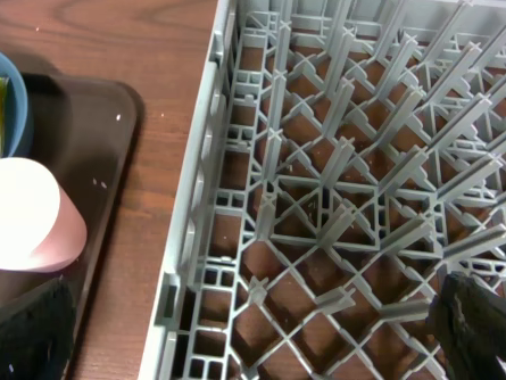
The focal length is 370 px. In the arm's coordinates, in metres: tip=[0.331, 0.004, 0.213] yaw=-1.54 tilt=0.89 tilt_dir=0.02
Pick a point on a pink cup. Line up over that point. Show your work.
Pink cup: at (10, 221)
Spot straight below the gripper: (246, 342)
Offset right in the picture ≈ -0.154 m
Offset up in the picture ≈ 0.067 m
Picture right, in the arm's axes = (cos(yaw), sin(yaw)) = (cos(-1.54), sin(-1.54)) = (0.031, -1.000)
Picture up, in the arm's axes = (-sin(yaw), cos(yaw)) = (1.000, 0.031)
Move = offset right · picture right + offset up · picture up = -0.154 · (0.031, -1.000) + 0.067 · (1.000, 0.031) = (0.062, 0.156) m
Target = tip + move = (0.331, 0.004) + (0.062, 0.156) = (0.393, 0.160) m
Length of the move = √(0.062² + 0.156²) = 0.168 m
Lined up already (within 0.02 m)? 0.168 ≥ 0.02, so no
